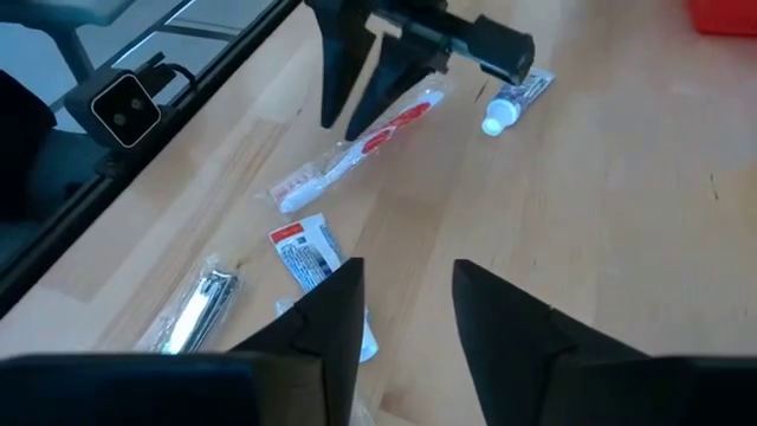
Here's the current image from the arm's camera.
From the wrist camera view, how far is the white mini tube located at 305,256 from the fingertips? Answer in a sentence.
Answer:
Distance from the claw tips to the white mini tube located at 305,256 is estimated at 131 mm.
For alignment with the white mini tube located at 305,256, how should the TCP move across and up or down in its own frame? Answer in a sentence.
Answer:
The in-plane displacement from the gripper axis to the white mini tube located at 305,256 amounts to 53 mm to the left and 49 mm down.
